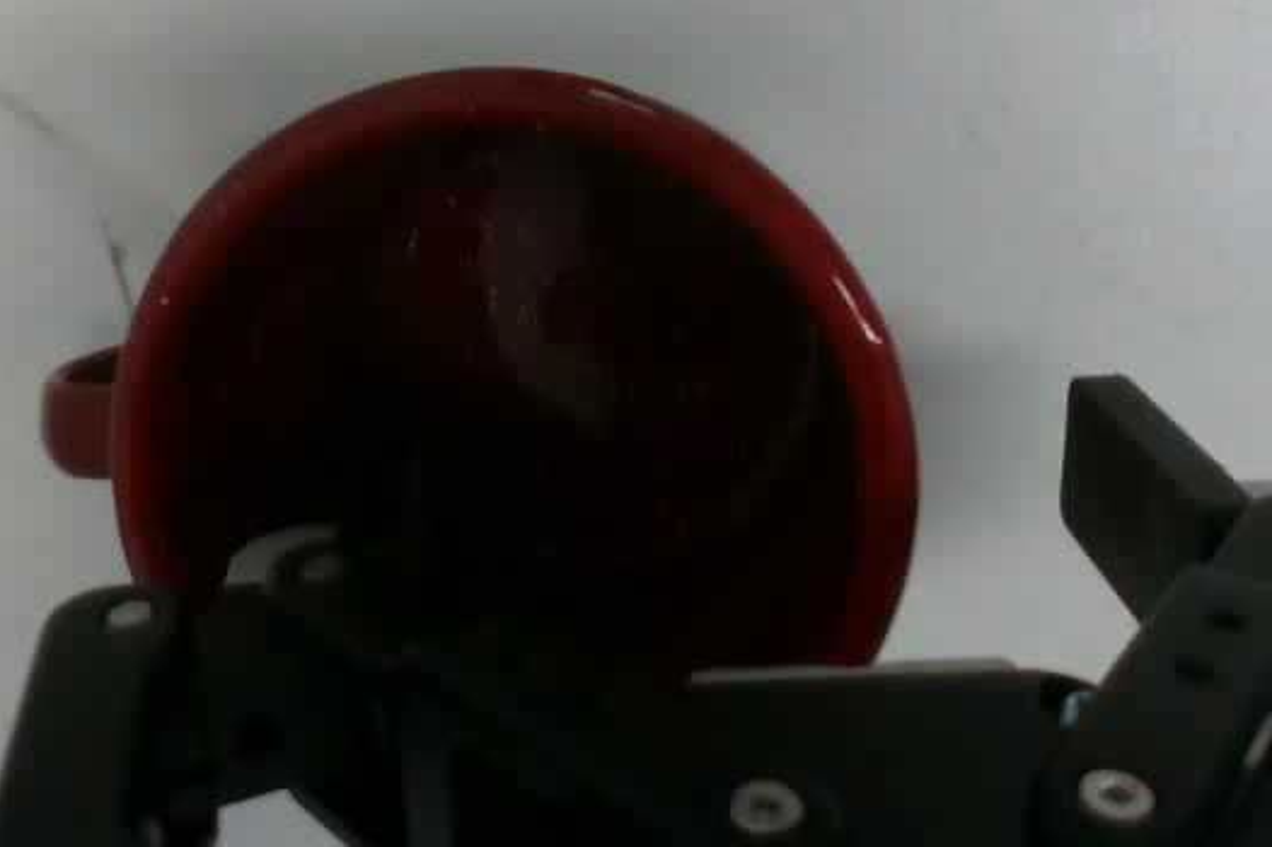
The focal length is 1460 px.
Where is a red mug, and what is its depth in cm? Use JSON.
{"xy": [523, 277], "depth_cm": 24.1}
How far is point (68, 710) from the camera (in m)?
0.114
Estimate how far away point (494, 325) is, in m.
0.243
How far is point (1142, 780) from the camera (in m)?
0.095
